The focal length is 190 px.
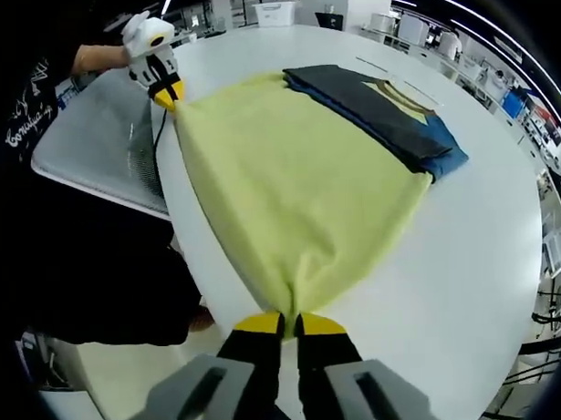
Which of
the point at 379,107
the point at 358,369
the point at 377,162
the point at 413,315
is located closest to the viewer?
the point at 358,369

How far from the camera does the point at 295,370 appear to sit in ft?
0.331

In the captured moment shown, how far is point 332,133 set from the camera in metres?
0.206

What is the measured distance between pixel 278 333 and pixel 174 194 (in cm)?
17.0

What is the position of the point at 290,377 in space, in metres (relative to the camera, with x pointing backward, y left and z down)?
(-0.098, -0.006, 0.119)

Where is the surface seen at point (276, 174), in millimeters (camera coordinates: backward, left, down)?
(-174, 3, -33)

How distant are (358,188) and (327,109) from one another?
0.467 feet

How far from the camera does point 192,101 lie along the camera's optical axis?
11.18 inches

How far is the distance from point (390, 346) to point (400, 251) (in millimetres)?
80

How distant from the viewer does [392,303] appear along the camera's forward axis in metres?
0.118

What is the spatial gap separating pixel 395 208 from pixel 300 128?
136 mm

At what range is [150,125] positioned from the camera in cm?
29.2

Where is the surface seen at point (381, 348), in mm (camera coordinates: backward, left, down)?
(-102, -76, 103)

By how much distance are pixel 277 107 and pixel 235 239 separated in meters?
0.199

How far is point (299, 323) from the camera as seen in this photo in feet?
0.299

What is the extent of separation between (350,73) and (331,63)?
9.0 centimetres

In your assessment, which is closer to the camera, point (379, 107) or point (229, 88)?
point (379, 107)

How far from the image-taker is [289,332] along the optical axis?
0.328ft

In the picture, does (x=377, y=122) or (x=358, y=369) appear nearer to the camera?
(x=358, y=369)

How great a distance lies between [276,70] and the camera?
1.077 ft

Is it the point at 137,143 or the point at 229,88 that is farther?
the point at 229,88

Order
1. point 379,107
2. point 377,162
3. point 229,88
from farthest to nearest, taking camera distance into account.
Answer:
point 229,88 → point 379,107 → point 377,162

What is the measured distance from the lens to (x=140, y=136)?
0.850 ft
